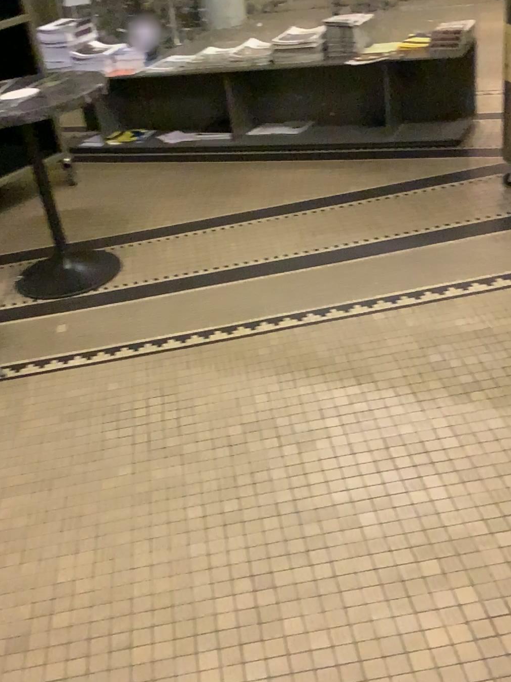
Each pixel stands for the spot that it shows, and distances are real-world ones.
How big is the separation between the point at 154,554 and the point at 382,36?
324 centimetres

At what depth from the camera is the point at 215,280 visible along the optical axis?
10.1ft

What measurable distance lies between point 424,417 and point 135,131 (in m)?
3.27

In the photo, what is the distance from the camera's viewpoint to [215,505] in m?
1.96

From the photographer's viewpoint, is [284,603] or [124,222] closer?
[284,603]

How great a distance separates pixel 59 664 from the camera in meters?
1.59

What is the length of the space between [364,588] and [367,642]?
14 cm

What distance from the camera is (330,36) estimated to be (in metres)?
4.24

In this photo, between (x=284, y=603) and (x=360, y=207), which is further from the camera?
(x=360, y=207)

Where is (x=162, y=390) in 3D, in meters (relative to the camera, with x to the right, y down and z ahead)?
(-0.28, 0.15, 2.45)

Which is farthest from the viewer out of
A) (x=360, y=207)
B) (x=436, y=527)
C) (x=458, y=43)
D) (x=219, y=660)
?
(x=458, y=43)

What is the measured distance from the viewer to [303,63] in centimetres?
421

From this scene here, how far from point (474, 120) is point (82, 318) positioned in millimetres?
2382

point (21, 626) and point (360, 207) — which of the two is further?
point (360, 207)

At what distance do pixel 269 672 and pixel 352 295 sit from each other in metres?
1.56

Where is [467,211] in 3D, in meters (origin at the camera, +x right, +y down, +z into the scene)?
(0.85, -0.52, 3.32)

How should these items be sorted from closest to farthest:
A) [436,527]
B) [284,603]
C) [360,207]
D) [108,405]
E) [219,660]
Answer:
[219,660], [284,603], [436,527], [108,405], [360,207]

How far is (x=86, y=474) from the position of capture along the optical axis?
6.99 feet

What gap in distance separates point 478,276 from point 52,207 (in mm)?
1680

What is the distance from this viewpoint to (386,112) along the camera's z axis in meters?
4.33

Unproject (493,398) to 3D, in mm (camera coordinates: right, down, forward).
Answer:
(644, 155, 2200)

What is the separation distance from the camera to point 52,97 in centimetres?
300

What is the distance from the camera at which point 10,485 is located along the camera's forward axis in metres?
2.13
